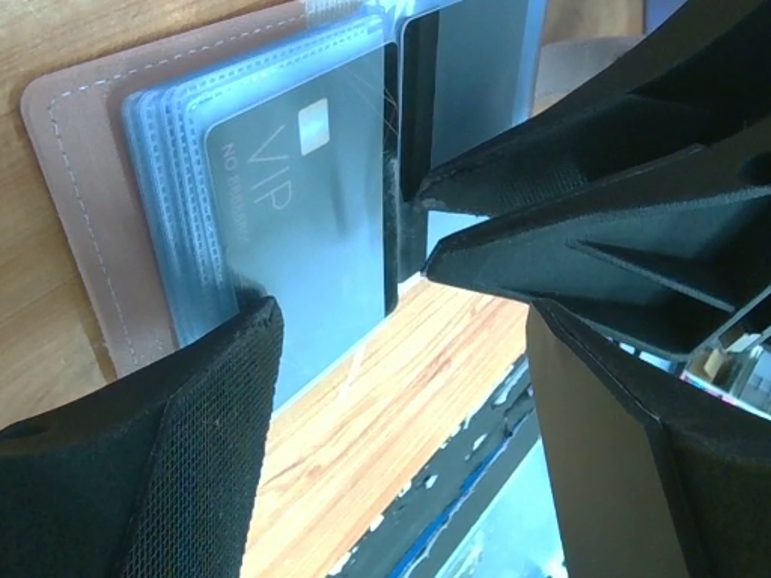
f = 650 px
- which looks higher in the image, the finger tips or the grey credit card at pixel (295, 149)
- In the image, the grey credit card at pixel (295, 149) appears higher than the finger tips.
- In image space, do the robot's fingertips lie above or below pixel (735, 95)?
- The robot's fingertips appear below pixel (735, 95) in the picture.
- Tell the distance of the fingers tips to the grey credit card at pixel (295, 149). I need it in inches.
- About 1.7 in from the grey credit card at pixel (295, 149).
